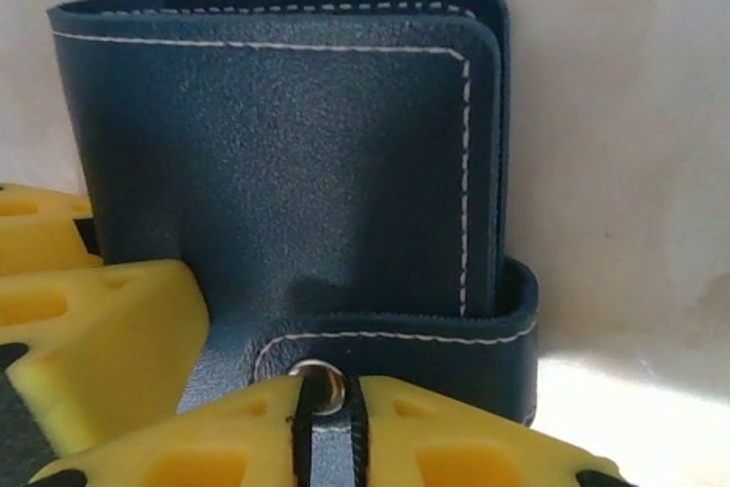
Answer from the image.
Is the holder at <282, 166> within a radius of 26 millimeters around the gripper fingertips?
no
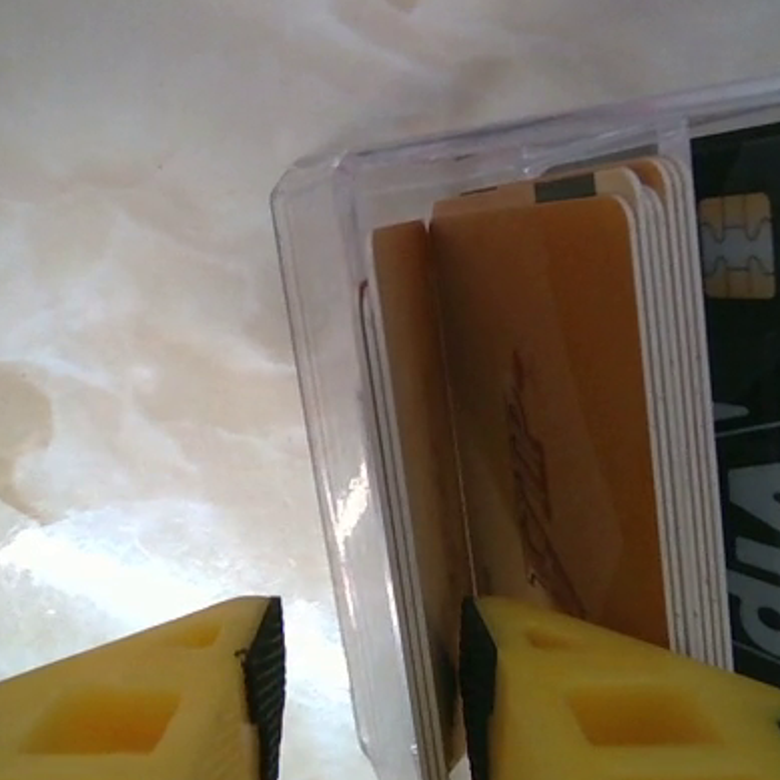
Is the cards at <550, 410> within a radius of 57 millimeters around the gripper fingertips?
yes
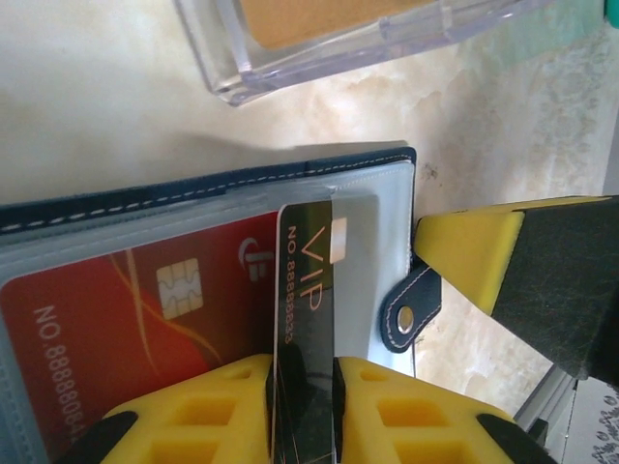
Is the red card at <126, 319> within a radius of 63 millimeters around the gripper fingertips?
yes
